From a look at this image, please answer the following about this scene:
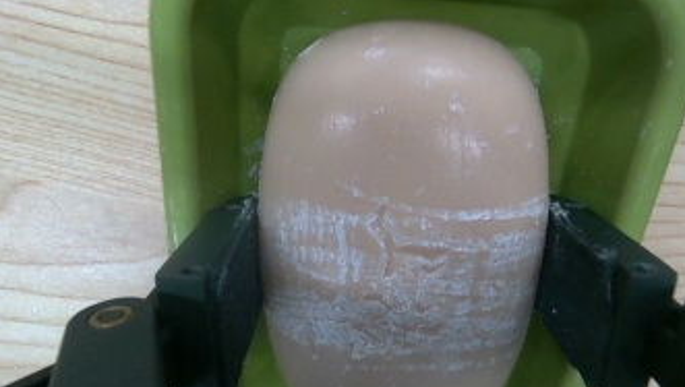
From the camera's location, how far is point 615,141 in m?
0.092

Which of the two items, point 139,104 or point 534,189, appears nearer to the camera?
point 534,189

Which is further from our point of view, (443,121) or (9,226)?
(9,226)

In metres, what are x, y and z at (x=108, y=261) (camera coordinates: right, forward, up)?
(-0.067, 0.133, -0.020)

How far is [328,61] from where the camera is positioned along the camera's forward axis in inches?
2.89

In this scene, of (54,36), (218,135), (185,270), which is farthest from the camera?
(54,36)

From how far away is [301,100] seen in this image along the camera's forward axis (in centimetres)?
7.5

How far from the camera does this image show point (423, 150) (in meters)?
0.069

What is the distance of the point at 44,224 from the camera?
5.11 inches

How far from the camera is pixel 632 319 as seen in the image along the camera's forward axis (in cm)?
6.6

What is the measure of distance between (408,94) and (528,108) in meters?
0.022

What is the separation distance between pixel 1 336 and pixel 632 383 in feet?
0.562

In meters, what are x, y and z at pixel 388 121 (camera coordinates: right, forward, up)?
(0.007, 0.069, 0.011)

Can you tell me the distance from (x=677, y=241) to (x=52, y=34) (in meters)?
0.172

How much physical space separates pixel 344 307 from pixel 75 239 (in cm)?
9.1

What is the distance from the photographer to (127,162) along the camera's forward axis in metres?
0.122

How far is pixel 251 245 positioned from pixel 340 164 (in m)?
0.026

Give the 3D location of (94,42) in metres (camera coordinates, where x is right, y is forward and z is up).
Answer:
(-0.059, 0.113, 0.036)

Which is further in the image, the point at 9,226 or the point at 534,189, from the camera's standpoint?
the point at 9,226

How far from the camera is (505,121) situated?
7.1cm

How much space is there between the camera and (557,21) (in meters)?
0.099

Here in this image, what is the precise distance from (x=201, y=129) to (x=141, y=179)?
4.1 cm

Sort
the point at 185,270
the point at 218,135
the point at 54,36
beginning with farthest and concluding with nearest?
the point at 54,36 → the point at 218,135 → the point at 185,270
